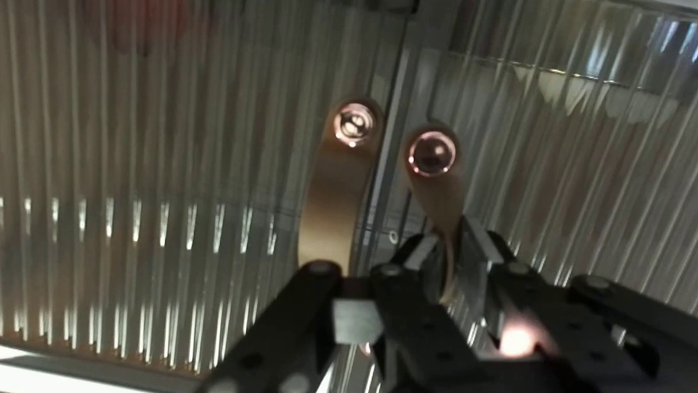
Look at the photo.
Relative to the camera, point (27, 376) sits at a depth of 0.214 m.
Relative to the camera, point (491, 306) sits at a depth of 0.103 m.
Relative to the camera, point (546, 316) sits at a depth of 0.098 m.
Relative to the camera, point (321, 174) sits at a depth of 0.166 m.
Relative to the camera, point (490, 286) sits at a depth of 0.124 m.
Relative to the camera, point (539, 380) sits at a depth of 0.089 m.
